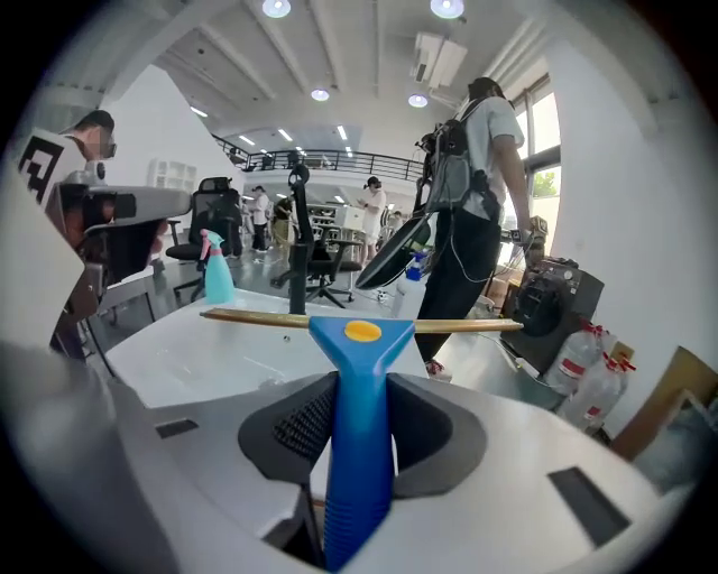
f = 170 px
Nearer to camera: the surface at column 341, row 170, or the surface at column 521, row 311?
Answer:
The surface at column 521, row 311.
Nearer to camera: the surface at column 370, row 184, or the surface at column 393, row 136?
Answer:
The surface at column 370, row 184.
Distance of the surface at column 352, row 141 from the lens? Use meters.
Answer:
Approximately 5.37 meters.
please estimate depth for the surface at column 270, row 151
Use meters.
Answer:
Approximately 5.47 meters.
